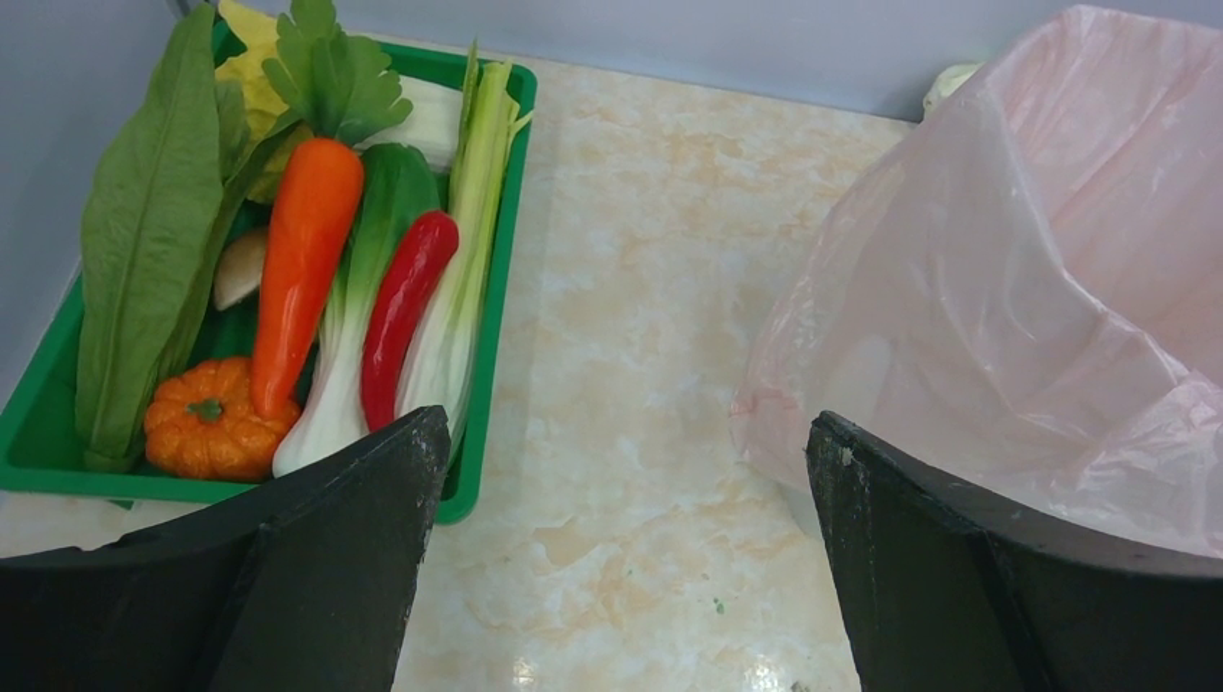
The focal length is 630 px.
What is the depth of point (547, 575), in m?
0.386
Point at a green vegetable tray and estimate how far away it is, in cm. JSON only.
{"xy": [39, 447], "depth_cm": 32.5}
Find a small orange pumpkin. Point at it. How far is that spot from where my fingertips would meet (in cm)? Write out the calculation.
Where the fingertips would meet: pixel (621, 427), depth ≈ 14.9 cm
Small orange pumpkin: pixel (209, 443), depth ≈ 33.3 cm
Forward = object depth - fingertip depth = 33.3 - 14.9 = 18.4 cm
Right of the fingertips ≈ -22.2 cm
Down from the fingertips ≈ 3.3 cm
Straight-line distance = √(forward² + right² + down²) = √(18.4² + (-22.2)² + 3.3²) = 29.0 cm
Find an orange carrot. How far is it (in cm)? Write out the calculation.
Position in the image: (316, 205)
Edges: (255, 408), (335, 140)
Size in pixels = √((335 - 255)² + (408 - 140)²) = 280 px
True size ≈ 16.7 cm
Distance = focal length × true size / size in pixels = 630 × 16.7 / 280 = 37.6 cm
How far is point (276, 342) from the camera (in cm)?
34.6
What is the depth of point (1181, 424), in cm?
16.9
